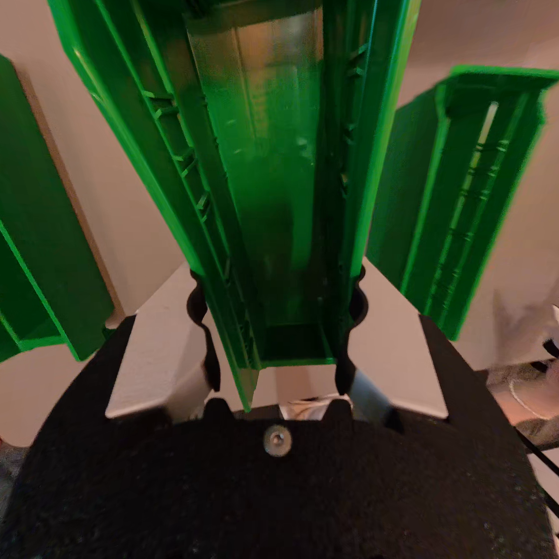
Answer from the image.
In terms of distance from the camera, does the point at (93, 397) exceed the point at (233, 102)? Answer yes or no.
no
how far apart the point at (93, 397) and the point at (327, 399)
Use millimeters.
~565mm
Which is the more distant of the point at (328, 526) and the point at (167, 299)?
the point at (167, 299)
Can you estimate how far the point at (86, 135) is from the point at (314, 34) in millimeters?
~246mm
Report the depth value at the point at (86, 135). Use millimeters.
~242mm
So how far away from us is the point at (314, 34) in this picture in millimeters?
~129mm
